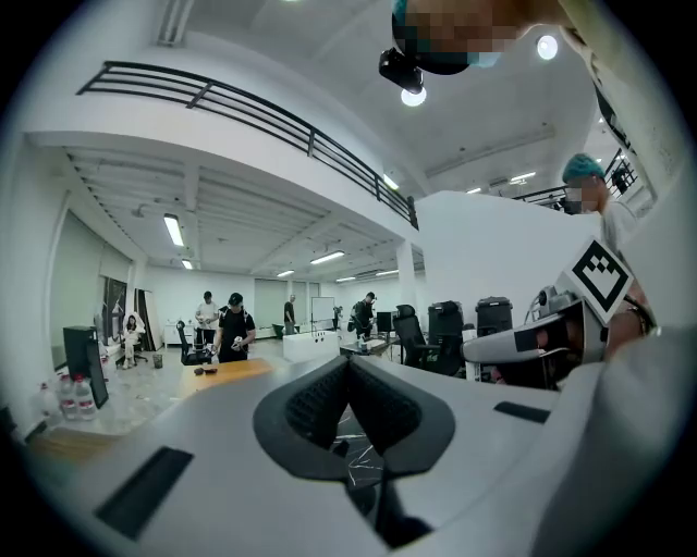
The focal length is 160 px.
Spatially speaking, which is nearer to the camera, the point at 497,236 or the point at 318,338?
the point at 497,236

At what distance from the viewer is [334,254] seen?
12.491 feet

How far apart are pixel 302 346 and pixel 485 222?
5.554m

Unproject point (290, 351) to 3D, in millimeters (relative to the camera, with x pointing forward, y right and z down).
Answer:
(4284, -1634, 2048)

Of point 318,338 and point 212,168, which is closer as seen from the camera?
point 212,168

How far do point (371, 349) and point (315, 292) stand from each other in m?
5.135

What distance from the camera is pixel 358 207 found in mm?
2241

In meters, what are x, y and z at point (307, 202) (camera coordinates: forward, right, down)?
(2.256, -0.596, -1.134)

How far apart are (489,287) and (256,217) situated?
4.773 m

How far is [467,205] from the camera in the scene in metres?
3.246

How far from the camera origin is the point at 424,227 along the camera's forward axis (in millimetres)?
3958

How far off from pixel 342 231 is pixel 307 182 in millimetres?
1728

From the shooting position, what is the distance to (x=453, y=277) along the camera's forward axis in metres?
3.428

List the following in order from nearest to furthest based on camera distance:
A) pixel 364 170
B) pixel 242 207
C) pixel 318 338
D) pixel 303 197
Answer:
1. pixel 303 197
2. pixel 242 207
3. pixel 364 170
4. pixel 318 338

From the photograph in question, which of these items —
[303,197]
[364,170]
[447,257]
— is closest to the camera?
[303,197]

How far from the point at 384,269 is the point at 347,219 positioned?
4213 mm

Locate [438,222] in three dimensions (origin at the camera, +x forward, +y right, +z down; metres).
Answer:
(3.718, 2.268, -1.444)

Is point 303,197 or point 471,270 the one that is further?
point 471,270

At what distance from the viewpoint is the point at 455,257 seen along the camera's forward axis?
3420mm

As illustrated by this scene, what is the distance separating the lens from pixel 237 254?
4.155 m

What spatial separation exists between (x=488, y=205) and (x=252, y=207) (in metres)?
4.792

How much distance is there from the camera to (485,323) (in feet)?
7.645

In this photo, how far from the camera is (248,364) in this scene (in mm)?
1809
